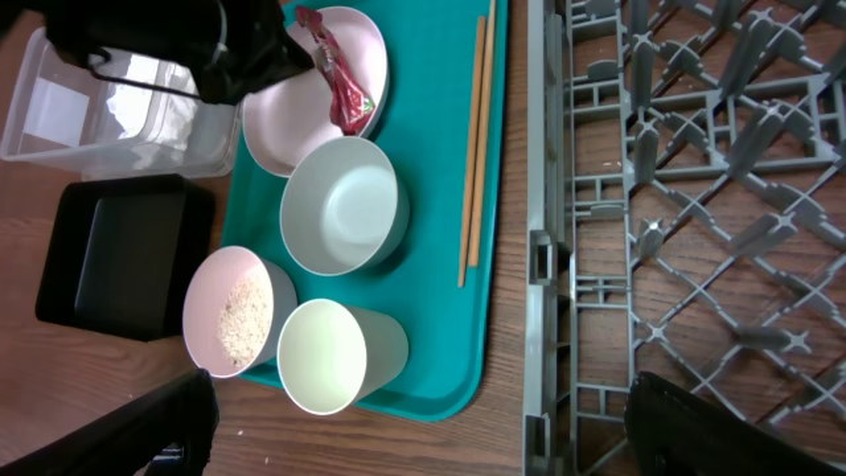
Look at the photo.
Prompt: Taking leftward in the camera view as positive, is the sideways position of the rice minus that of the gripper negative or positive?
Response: positive

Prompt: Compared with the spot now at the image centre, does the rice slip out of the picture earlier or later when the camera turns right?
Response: earlier

